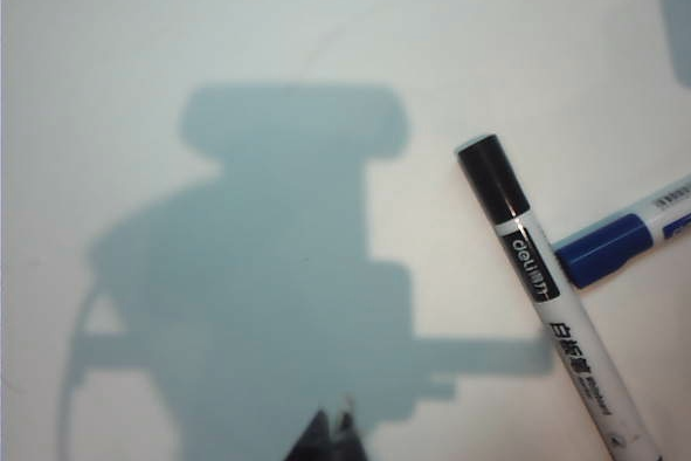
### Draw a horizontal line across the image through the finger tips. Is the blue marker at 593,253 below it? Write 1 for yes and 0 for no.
0

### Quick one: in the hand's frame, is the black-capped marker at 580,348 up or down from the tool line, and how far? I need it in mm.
down by 54 millimeters

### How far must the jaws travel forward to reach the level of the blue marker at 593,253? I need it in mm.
about 98 millimeters

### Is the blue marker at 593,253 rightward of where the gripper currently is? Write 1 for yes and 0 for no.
1

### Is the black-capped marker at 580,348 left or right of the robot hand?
right

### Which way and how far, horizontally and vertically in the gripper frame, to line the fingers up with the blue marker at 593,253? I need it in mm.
right by 83 millimeters; down by 24 millimeters

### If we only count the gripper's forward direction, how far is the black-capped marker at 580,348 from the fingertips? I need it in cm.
about 8.2 centimeters

